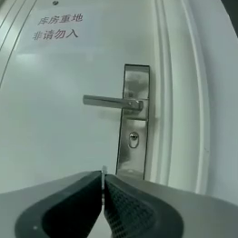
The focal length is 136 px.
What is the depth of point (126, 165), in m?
0.314
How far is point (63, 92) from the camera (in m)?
0.385
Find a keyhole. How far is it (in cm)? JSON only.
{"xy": [134, 138], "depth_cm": 32.9}
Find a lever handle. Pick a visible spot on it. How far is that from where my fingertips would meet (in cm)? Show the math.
Where the fingertips would meet: pixel (99, 168), depth ≈ 10.7 cm
Lever handle: pixel (110, 101), depth ≈ 29.2 cm
Ahead = object depth - fingertip depth = 29.2 - 10.7 = 18.5 cm
Right of the fingertips ≈ 1.1 cm
Down from the fingertips ≈ -6.0 cm
Total distance = sqrt(ahead^2 + right^2 + down^2) = sqrt(18.5^2 + 1.1^2 + (-6.0)^2) = 19.5 cm
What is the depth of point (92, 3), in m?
0.470
